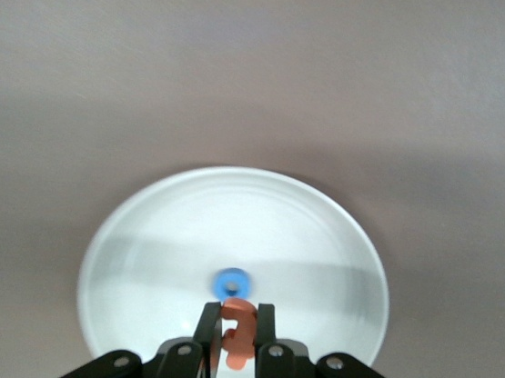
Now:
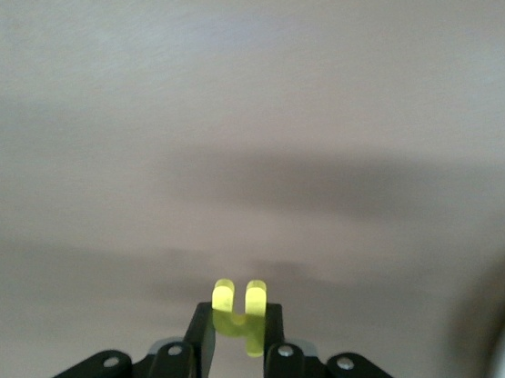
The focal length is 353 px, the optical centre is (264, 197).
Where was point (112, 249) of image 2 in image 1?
out of view
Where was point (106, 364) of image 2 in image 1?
on the gripper
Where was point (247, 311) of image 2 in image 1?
moved
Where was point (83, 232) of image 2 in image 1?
out of view
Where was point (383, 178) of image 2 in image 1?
out of view
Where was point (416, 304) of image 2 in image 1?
[36, 253]
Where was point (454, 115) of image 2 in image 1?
[16, 88]
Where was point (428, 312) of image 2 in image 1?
[48, 259]
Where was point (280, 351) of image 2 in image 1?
on the gripper
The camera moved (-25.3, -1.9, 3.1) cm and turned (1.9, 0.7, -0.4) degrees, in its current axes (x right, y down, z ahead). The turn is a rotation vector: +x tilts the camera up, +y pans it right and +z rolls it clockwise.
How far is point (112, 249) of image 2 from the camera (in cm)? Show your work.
In image 1: out of view, so can't triangulate
Estimated depth: about 20.0 cm
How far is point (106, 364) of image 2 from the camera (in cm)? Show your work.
In image 1: it moves with the camera, so can't triangulate
Estimated depth: about 10.8 cm
